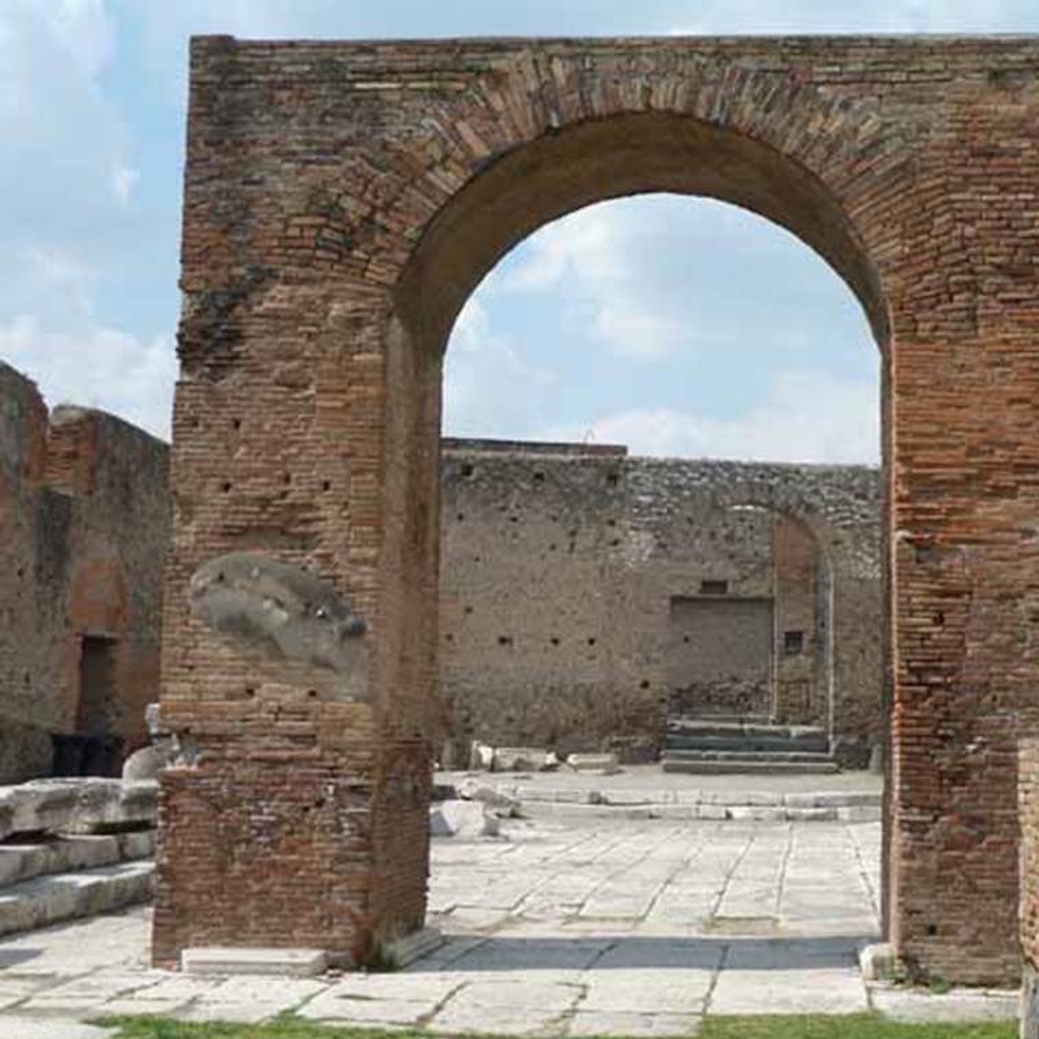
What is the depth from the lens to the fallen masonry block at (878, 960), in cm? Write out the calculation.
Edges: (879, 941), (880, 982)
Real span across the line of sight ~ 20.6 cm
Span in pixels = sqrt((880 - 879)**2 + (982 - 941)**2) = 41 px
Focal length ~ 1740 px
Distance from the camera = focal length * real span / span in pixels = 1740 * 20.6 / 41 = 874.2 cm
